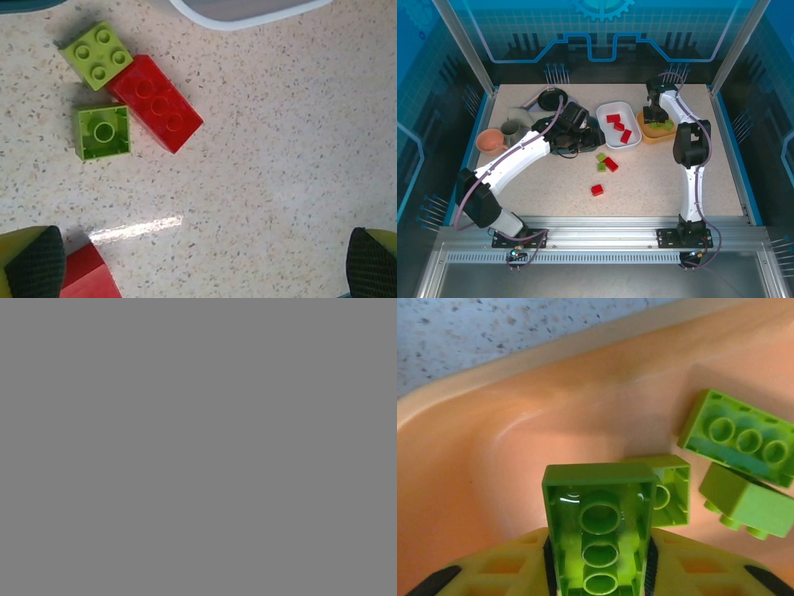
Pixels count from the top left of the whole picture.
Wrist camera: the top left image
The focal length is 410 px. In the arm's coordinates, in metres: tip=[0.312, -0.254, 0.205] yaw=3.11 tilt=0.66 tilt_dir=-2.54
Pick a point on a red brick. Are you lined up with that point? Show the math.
Red brick: at (156, 103)
Going straight down, the gripper lands at: (47, 127)
Error right in the picture ≈ 0.065 m
Error up in the picture ≈ 0.014 m
Picture right, in the arm's axes = (cos(yaw), sin(yaw)) = (cos(3.11), sin(3.11)) = (-1.000, 0.032)
Picture up, in the arm's axes = (-sin(yaw), cos(yaw)) = (-0.032, -1.000)
Move = error right · picture right + error up · picture up = 0.065 · (-1.000, 0.032) + 0.014 · (-0.032, -1.000) = (-0.065, -0.012) m
New position = tip + move = (0.312, -0.254) + (-0.065, -0.012) = (0.247, -0.266) m
Distance to move = √((-0.065)² + (-0.012)²) = 0.066 m
Lined up (within 0.02 m)? 0.066 ≥ 0.02, so no
